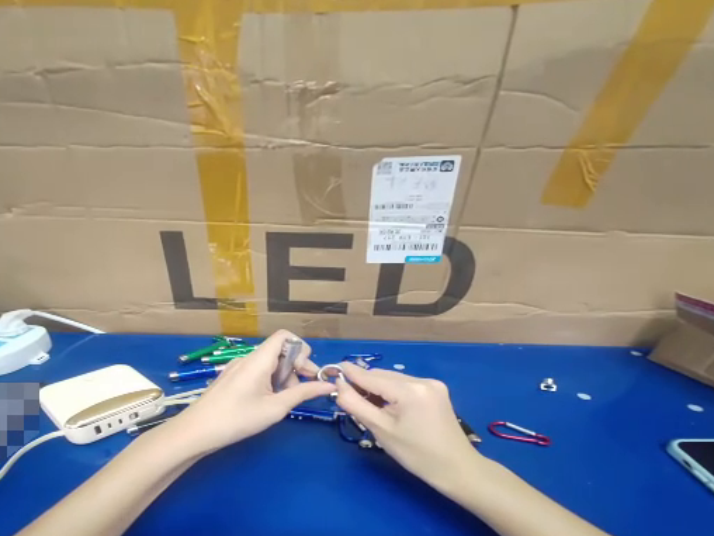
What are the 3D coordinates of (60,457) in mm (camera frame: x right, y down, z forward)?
(-225, 187, 279)

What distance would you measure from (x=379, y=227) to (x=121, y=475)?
0.365 metres

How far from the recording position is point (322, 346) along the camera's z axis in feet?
1.667

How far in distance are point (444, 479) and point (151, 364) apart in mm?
452

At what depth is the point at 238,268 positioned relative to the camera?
482mm

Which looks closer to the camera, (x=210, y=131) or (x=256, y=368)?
(x=256, y=368)

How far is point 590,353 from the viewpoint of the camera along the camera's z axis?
0.532 m

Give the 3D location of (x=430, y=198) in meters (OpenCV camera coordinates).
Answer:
(0.065, -0.080, 0.458)

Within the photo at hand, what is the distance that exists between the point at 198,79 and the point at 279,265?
21.8 cm

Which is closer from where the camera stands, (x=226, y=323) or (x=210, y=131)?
(x=210, y=131)

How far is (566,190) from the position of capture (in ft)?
1.515

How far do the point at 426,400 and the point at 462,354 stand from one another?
24.9cm

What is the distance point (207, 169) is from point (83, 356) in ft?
1.098

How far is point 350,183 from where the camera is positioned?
446 millimetres

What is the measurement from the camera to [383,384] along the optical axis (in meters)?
0.284

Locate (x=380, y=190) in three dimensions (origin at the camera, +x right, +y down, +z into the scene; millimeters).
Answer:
(18, -91, 451)

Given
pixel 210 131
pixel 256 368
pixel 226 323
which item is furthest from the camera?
pixel 226 323

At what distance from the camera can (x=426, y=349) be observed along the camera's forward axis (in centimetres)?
51.3

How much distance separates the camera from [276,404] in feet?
0.864

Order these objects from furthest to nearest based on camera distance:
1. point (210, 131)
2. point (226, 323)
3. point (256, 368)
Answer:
point (226, 323) > point (210, 131) > point (256, 368)

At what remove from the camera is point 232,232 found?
465 millimetres

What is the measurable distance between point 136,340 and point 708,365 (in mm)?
630
